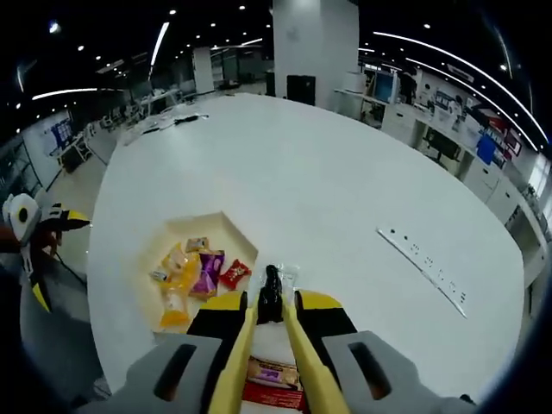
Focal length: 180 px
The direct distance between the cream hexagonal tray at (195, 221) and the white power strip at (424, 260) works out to 441 millimetres.
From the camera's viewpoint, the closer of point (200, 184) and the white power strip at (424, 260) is the white power strip at (424, 260).
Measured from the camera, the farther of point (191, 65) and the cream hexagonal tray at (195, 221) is point (191, 65).
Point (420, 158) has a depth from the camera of 550 millimetres.
